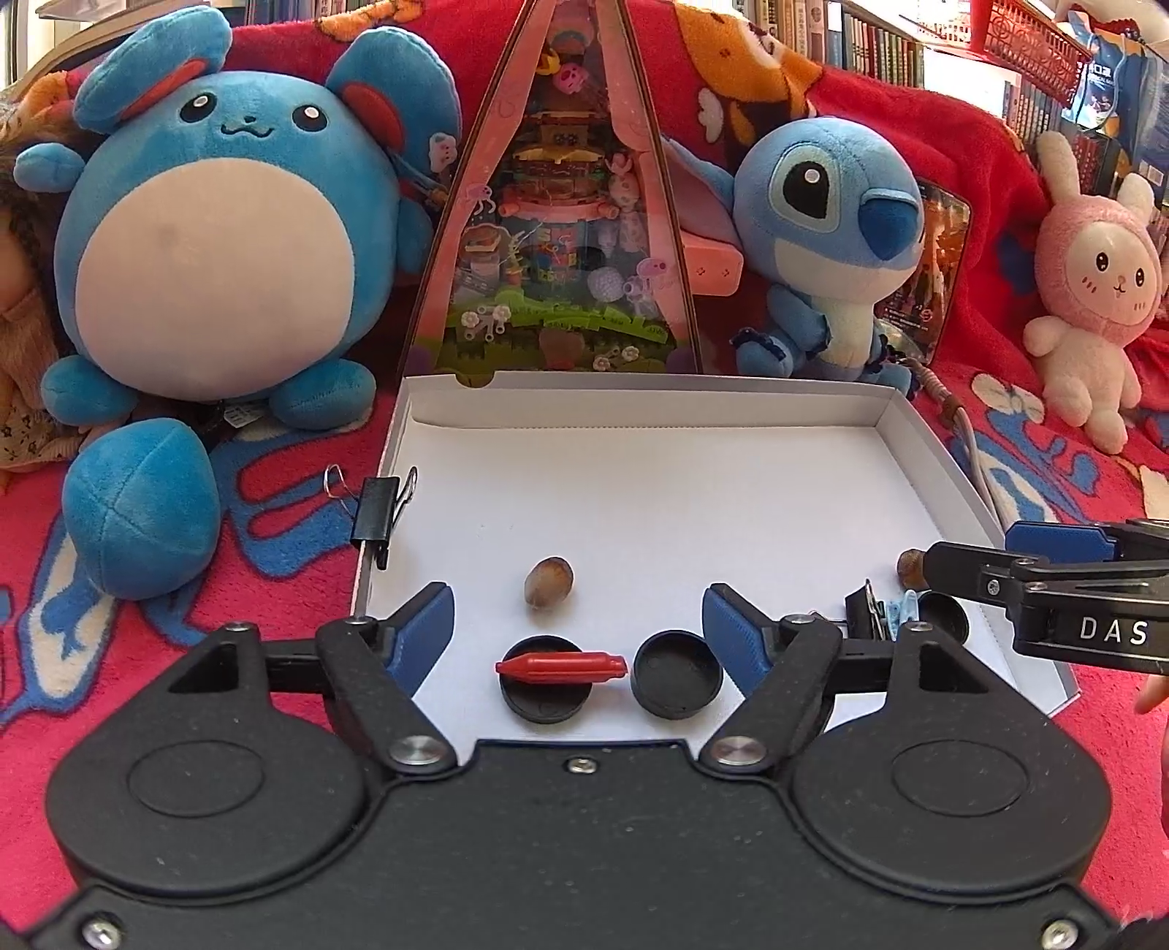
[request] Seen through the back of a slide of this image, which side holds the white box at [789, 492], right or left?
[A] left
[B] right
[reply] A
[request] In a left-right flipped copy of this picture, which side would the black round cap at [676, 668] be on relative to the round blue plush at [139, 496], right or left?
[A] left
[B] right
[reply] A
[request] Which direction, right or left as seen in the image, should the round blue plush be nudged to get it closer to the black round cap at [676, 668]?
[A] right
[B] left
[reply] A
